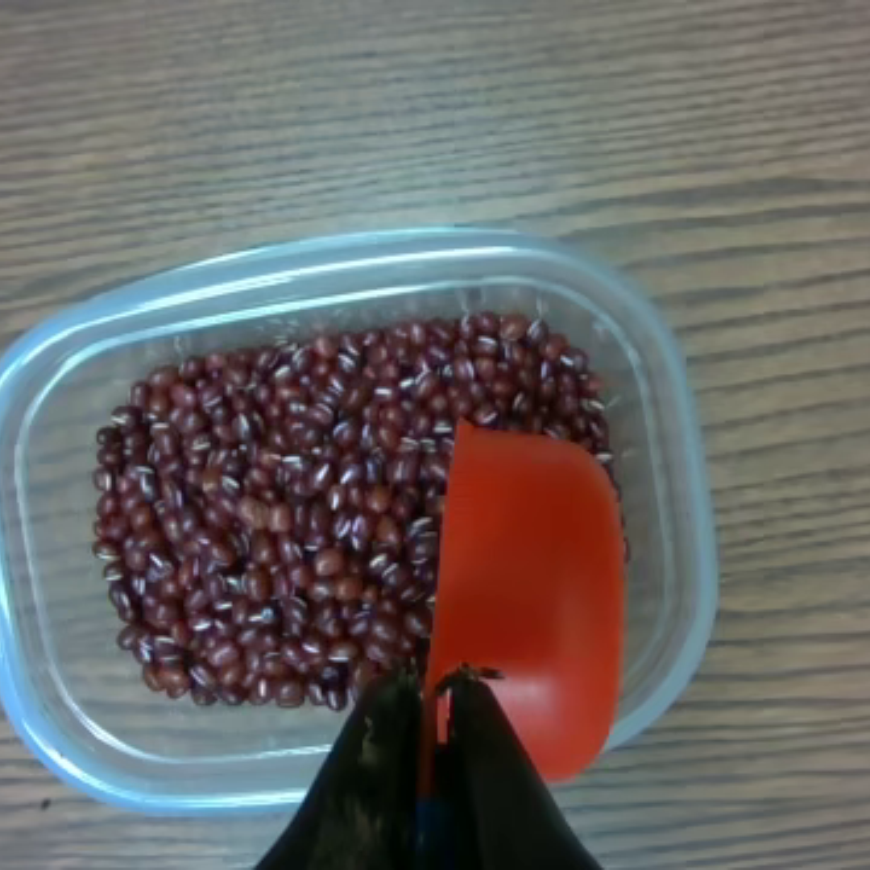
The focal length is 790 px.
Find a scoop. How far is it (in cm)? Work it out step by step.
Location: (532, 552)
Endpoints: (437, 594), (622, 614)
Size in the image = √((622 - 437)² + (614 - 594)²) = 186 px
Physical size ≈ 2.8 cm
Distance from the camera = focal length · physical size / size in the image = 790 · 2.8 / 186 = 11.9 cm
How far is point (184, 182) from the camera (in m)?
0.24
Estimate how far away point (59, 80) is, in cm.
23.5
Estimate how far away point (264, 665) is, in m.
0.19
